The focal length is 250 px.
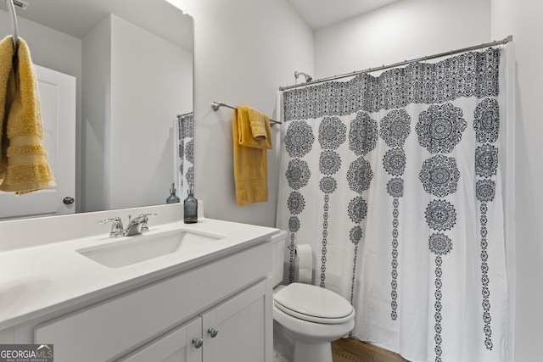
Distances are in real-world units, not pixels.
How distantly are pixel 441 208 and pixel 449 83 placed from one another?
2.29 ft

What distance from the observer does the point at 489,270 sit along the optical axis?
4.28 ft

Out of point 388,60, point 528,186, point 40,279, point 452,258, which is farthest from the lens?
point 388,60

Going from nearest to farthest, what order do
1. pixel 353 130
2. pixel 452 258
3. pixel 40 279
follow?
1. pixel 40 279
2. pixel 452 258
3. pixel 353 130

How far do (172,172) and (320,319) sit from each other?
1055mm

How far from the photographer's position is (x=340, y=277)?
1760mm

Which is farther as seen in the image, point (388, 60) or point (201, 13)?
point (388, 60)

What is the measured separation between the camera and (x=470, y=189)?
134 cm

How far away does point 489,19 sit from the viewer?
71.6 inches

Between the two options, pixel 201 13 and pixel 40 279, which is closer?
pixel 40 279

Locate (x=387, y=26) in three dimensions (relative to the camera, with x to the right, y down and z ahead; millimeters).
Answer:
(1010, -1347, 2195)

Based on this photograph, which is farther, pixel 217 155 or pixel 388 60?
pixel 388 60

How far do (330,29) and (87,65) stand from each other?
224cm

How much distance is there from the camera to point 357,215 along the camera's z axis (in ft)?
5.54

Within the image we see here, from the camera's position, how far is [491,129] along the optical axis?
1.30 meters

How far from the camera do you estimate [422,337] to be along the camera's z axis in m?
1.48

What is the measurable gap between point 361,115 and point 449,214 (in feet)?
2.56

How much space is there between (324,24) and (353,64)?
0.51 metres

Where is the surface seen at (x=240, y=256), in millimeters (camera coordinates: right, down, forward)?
(-113, 275, 917)

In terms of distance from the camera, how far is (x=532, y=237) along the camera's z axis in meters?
1.13

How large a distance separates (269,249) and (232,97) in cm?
103

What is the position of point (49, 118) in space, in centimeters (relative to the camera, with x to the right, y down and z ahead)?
(-79, -22, 89)

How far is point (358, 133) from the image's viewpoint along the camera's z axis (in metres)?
1.68
